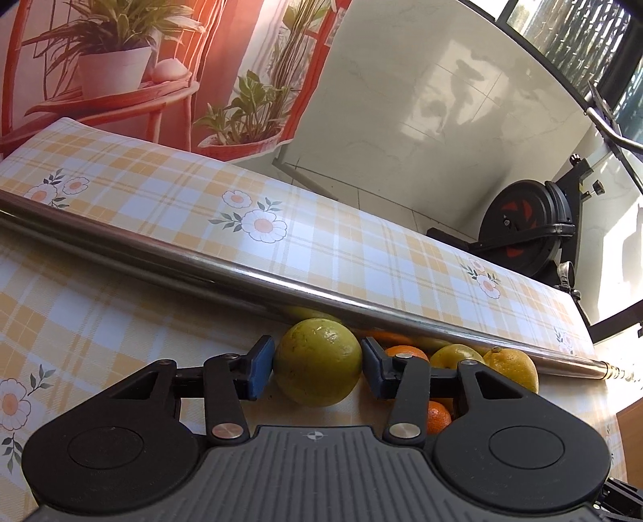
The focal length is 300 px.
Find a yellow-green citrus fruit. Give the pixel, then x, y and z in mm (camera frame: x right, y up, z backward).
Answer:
(318, 361), at (1, -39, -127)

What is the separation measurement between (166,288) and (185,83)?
534 millimetres

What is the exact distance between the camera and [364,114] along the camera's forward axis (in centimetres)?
107.5

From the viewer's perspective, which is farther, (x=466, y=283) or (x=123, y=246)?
(x=466, y=283)

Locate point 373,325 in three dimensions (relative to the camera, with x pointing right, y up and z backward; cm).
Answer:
(3.6, -3.4, -18.6)

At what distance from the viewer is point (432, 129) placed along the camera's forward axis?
3.604 feet

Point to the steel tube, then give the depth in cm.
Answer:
(241, 273), 17.0 cm

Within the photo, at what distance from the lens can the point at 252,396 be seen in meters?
0.098

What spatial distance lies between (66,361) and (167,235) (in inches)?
4.60

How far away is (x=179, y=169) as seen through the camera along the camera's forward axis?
0.844ft

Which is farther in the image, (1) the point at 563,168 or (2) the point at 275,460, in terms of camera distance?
(1) the point at 563,168

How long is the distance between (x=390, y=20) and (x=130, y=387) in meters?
1.225

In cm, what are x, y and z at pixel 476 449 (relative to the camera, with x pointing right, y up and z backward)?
(3.4, -3.8, -4.9)

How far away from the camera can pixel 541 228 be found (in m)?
0.869

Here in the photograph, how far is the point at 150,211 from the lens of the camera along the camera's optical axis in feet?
0.689

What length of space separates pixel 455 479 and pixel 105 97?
1.941 feet

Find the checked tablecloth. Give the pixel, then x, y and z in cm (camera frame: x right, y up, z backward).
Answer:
(101, 321), at (-12.7, -2.9, -14.2)

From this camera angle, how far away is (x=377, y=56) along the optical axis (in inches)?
35.20

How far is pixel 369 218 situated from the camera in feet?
1.053

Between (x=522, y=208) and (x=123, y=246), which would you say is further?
(x=522, y=208)
